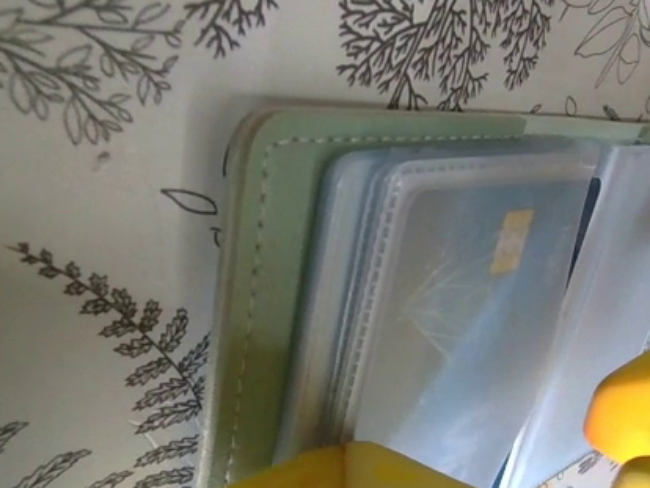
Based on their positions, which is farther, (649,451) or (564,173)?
(649,451)

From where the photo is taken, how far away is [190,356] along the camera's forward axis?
0.08m

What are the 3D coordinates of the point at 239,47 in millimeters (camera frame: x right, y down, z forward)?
(-10, -22, 69)

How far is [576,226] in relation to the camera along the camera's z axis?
11.5cm

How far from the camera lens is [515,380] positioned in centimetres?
12.1

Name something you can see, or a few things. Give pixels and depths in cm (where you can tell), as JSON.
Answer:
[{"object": "blue credit card", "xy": [473, 300], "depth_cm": 9.9}, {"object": "clear sleeve", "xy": [644, 267]}]

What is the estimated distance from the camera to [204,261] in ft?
0.25

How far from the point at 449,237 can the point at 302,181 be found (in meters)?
0.03

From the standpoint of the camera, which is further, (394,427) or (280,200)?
(394,427)

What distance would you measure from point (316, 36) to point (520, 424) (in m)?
0.10

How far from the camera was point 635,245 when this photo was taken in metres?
0.14

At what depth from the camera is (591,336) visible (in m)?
0.15

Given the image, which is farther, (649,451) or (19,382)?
(649,451)

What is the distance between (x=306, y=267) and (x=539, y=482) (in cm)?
12.3

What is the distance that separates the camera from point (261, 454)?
88mm

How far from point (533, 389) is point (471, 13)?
80 mm

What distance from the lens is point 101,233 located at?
0.218 ft

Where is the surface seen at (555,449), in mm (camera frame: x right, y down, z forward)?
(61, 55, 161)
